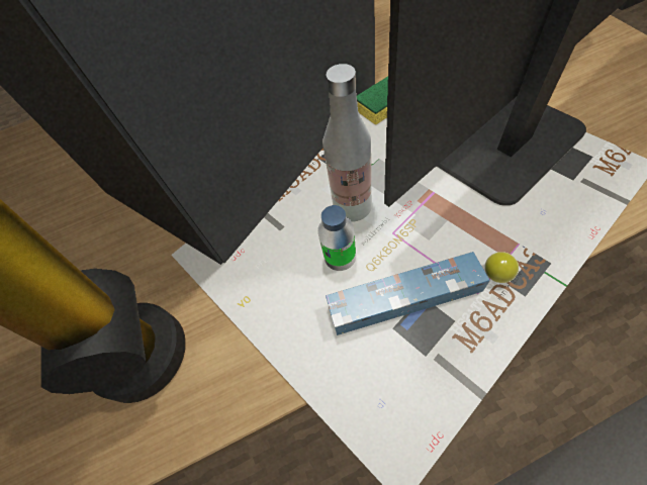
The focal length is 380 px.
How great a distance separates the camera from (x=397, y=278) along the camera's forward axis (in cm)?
47.7

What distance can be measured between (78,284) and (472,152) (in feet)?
1.824

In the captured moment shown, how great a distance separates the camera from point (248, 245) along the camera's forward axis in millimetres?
572

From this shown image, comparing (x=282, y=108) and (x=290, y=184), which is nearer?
(x=282, y=108)

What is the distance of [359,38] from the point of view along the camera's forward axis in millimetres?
599

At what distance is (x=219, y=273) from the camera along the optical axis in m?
0.552

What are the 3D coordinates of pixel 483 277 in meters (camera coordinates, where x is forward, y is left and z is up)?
(0.464, -0.197, -0.043)

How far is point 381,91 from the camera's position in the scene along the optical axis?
66.6cm

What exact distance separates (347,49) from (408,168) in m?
0.279

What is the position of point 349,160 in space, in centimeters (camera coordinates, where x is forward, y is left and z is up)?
(45.6, -3.1, 9.9)

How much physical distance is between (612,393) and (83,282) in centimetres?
131.5

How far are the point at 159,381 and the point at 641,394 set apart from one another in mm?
1263

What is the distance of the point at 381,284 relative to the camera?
0.476 m

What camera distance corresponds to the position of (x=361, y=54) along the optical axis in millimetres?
625

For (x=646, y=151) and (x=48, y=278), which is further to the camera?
(x=646, y=151)

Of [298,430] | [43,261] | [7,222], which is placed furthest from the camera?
[298,430]

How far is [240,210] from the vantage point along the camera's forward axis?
534mm
